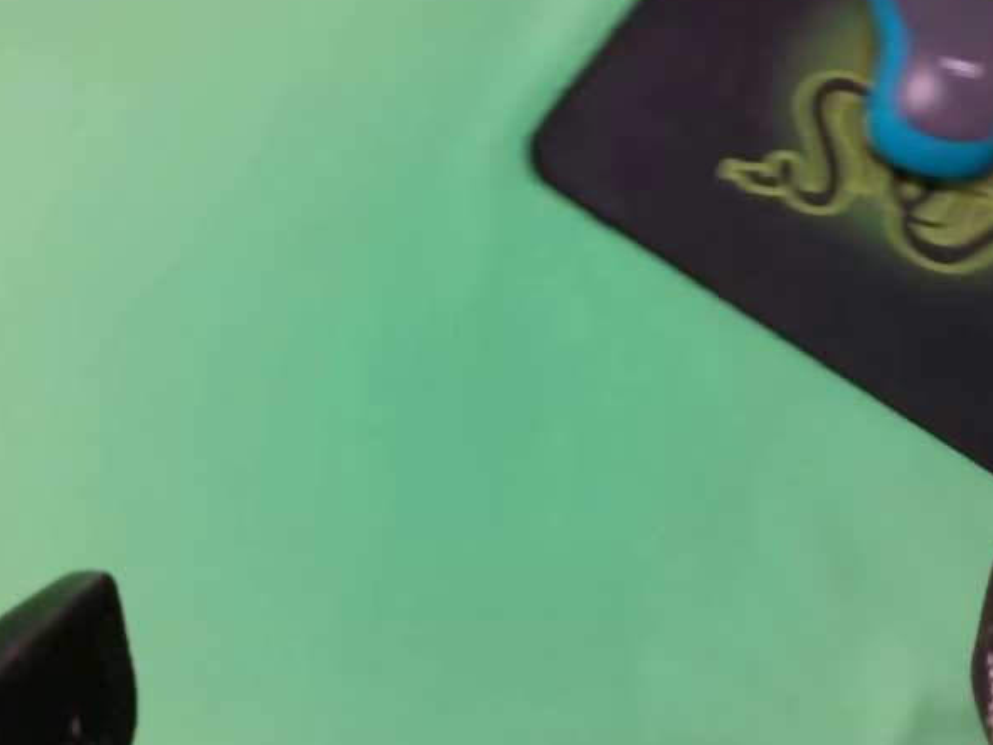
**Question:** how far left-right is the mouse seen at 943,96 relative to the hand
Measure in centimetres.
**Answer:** 16.5 cm to the right, more or less.

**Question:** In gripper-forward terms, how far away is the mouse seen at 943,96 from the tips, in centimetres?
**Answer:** 30.5 cm in the pointing direction.

